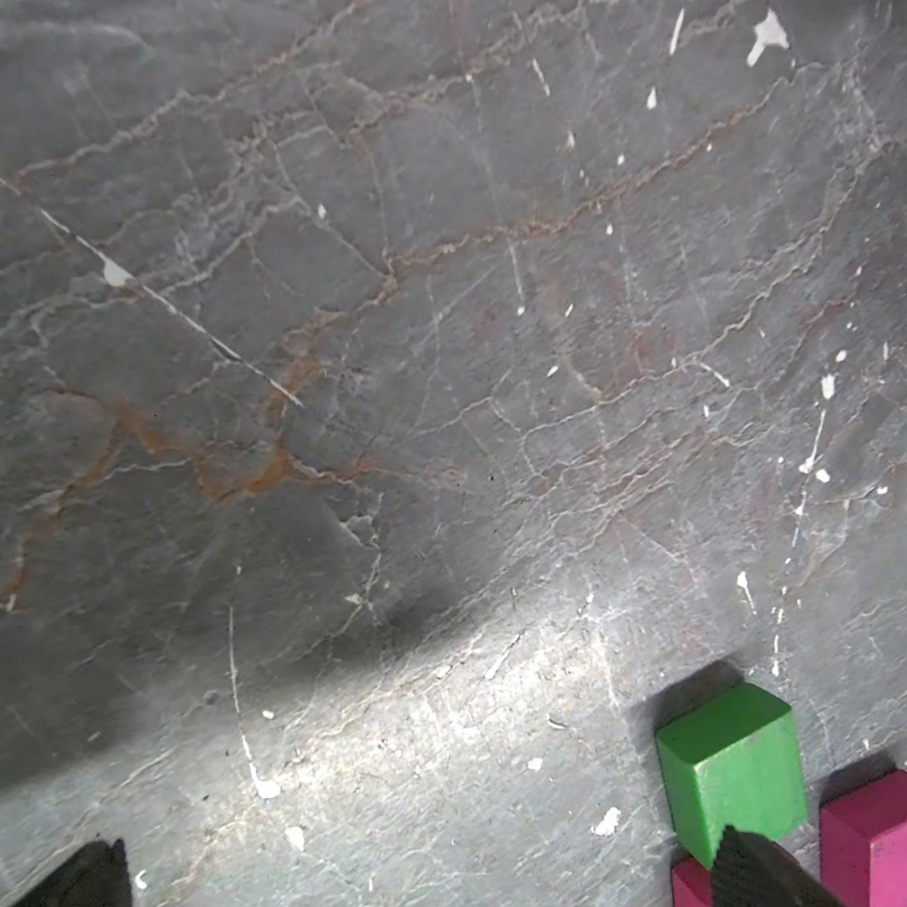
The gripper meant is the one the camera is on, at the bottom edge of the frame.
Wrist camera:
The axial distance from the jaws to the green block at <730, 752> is 4.3 cm.
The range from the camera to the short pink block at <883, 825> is 16.6 cm.
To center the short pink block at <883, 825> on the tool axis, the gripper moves 12.3 cm to the right and 5.3 cm down.
